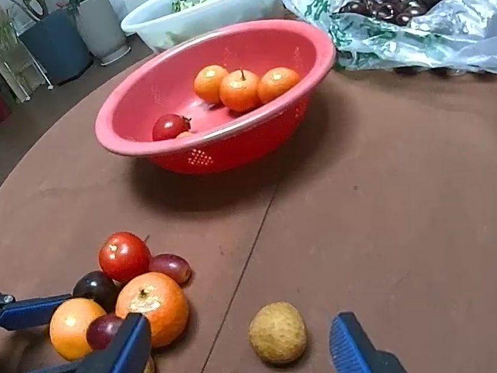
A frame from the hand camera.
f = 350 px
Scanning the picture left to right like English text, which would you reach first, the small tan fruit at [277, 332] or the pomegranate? the pomegranate
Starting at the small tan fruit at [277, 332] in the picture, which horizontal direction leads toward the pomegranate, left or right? left
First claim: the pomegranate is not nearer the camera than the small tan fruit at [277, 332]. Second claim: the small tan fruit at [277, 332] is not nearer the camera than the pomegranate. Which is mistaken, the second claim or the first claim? the second claim
